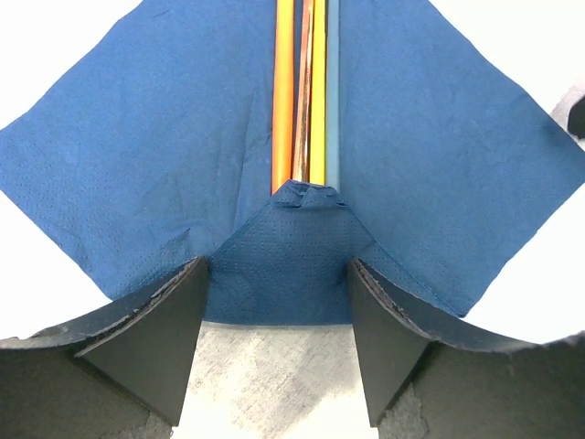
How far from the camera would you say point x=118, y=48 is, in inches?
6.4 in.
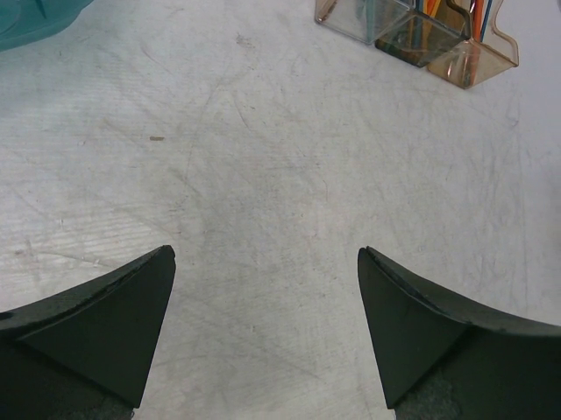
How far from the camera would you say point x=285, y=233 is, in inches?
12.0 in.
